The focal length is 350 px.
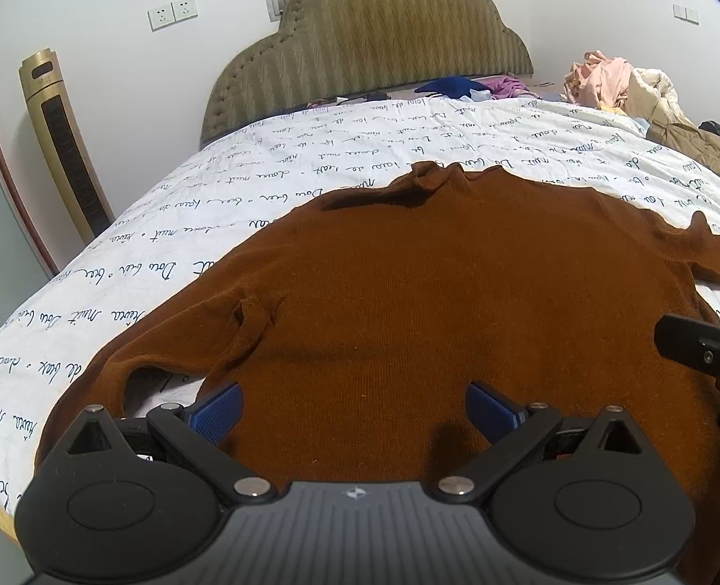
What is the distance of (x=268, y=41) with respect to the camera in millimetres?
1015

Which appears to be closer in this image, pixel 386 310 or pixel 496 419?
pixel 496 419

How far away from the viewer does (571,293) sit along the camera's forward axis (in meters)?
0.23

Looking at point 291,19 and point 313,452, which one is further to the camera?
point 291,19

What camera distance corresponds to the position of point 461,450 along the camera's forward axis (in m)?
0.15

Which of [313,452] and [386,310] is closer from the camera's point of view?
[313,452]

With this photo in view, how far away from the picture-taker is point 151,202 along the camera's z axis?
524 millimetres

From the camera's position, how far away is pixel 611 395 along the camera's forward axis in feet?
0.51

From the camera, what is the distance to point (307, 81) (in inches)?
46.19

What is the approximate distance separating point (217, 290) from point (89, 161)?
92.3 centimetres

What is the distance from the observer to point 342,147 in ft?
1.76

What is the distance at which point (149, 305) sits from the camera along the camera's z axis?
0.28 meters

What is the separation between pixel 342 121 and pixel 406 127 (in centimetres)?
13.8

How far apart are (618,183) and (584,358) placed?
347 mm

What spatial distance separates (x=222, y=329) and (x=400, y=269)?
0.465 feet

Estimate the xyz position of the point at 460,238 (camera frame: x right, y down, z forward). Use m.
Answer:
(0.088, -0.048, 0.295)

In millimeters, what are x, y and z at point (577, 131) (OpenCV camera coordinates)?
(434, -324, 539)

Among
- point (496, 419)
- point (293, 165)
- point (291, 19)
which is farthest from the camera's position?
point (291, 19)

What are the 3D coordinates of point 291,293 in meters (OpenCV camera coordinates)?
(-0.051, 0.001, 0.257)

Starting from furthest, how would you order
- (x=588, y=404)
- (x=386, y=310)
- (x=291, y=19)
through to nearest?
(x=291, y=19)
(x=386, y=310)
(x=588, y=404)

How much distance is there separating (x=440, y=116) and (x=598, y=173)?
0.35m

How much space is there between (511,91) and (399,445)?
4.388ft

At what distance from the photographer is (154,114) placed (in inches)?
37.35
